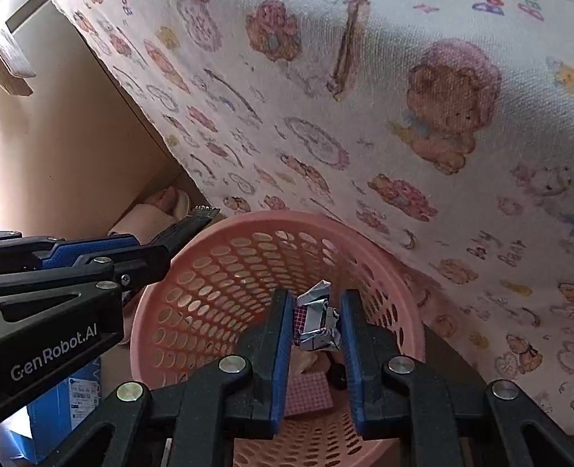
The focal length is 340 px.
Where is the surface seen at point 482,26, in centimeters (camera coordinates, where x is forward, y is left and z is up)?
(6.8, -5.2, 5.6)

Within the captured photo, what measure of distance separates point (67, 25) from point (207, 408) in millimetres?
412

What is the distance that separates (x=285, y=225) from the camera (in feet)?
0.981

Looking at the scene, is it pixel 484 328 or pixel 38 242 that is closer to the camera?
pixel 38 242

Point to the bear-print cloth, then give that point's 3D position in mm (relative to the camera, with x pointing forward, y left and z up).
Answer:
[482,32], at (67, -51, 53)

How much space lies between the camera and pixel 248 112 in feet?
0.549

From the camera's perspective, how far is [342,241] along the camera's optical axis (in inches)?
11.04

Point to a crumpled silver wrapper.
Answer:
[316, 323]

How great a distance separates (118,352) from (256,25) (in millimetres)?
557

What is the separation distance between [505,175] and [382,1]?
0.061 metres

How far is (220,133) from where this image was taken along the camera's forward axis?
0.245 m

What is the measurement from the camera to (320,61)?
9.2 cm

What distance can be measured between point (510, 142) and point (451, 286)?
167mm

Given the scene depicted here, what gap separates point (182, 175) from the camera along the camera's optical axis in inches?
23.17

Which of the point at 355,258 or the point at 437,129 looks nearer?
the point at 437,129

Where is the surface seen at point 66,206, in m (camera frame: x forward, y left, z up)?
(0.426, 0.328, 0.034)

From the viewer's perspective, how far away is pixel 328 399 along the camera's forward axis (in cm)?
40.2

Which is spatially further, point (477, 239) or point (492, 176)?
point (477, 239)

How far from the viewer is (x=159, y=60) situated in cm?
17.4
